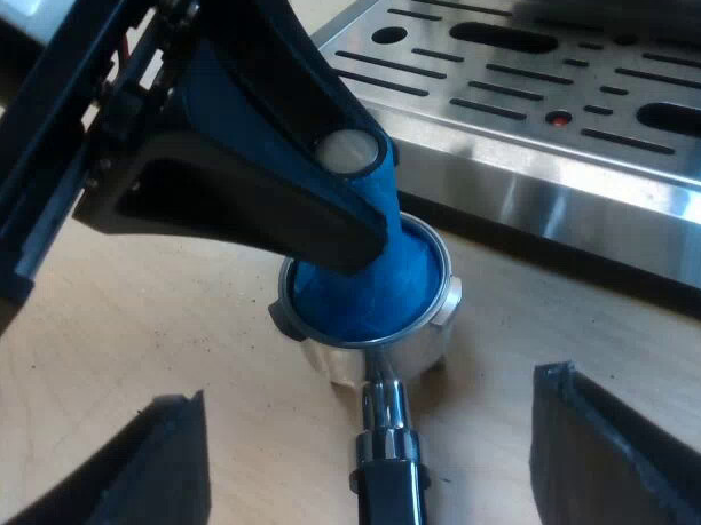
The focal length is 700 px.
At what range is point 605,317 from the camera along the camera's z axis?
0.285 metres

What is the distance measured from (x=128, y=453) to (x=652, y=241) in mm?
219

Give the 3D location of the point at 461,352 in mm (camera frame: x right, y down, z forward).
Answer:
(45, 37, 285)

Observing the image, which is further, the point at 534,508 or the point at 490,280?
the point at 490,280

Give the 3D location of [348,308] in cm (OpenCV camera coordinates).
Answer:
(-0.1, 1.5, 22.2)

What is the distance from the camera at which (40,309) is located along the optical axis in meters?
0.349

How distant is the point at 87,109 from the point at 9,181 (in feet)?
0.135

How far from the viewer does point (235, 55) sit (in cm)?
19.4

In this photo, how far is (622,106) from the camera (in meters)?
0.289

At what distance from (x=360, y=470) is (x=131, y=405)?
4.82 inches

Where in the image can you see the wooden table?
(118, 329)

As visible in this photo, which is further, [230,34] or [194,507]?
[230,34]

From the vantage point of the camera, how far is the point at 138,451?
91 mm

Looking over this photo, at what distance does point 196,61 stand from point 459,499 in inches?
6.68

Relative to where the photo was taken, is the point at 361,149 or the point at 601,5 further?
the point at 601,5

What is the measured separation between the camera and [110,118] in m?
0.153

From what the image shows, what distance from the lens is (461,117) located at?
11.96 inches

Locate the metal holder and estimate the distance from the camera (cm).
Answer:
[422,341], 22.9 cm

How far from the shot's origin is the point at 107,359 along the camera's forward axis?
31.7 centimetres
